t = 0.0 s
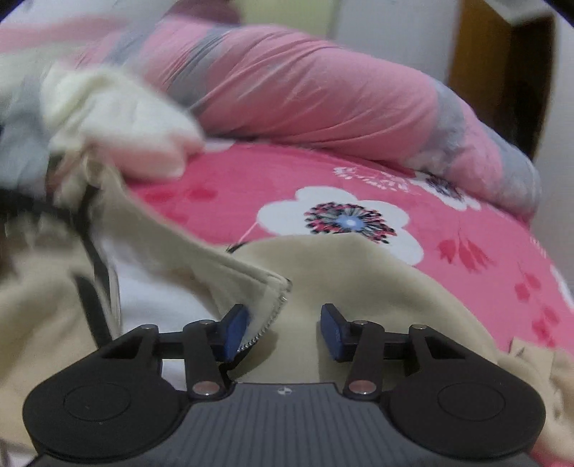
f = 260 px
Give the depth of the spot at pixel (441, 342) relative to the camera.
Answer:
Roughly 7.5 cm from the viewpoint.
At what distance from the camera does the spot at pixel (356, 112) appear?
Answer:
Roughly 54.4 cm.
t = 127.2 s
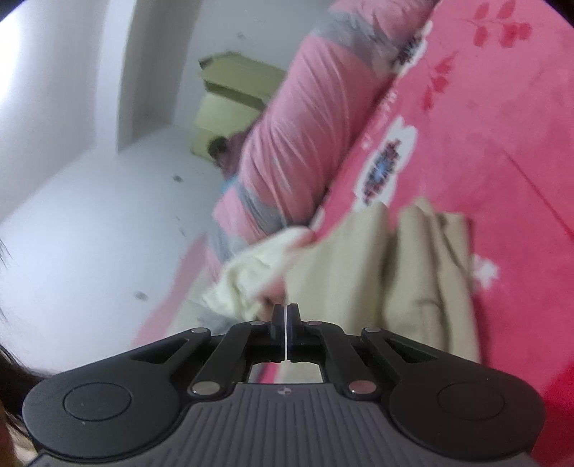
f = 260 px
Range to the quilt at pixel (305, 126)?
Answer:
Around 71.4 cm.
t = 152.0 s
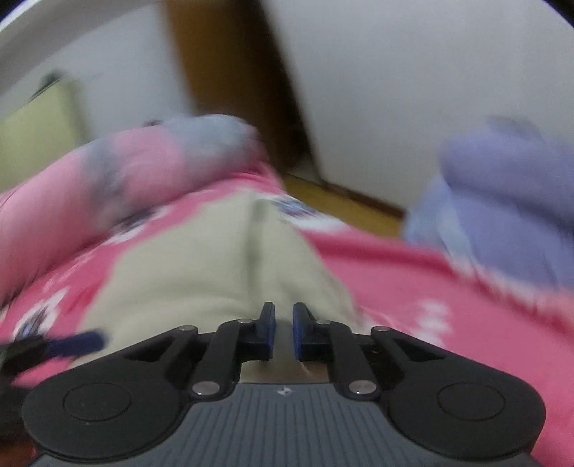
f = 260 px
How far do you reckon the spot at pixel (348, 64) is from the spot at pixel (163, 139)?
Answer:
approx 87.1 cm
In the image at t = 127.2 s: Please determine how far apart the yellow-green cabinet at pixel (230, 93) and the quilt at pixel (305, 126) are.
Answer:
I'd say 185.6 cm.
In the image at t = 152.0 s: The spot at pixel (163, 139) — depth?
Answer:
I'd estimate 72.5 cm.
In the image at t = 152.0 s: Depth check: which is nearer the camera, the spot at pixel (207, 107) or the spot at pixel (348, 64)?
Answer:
It's the spot at pixel (348, 64).
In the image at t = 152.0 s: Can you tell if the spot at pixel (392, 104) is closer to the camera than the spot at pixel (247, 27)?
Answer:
yes
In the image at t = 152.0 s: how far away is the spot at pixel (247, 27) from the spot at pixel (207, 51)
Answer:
It's about 54.5 cm.
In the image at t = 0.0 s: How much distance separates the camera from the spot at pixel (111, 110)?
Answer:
That's 32.0 cm.
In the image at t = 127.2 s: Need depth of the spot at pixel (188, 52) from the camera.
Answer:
I'd say 216.1 cm.
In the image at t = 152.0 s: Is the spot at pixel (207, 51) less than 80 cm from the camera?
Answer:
no
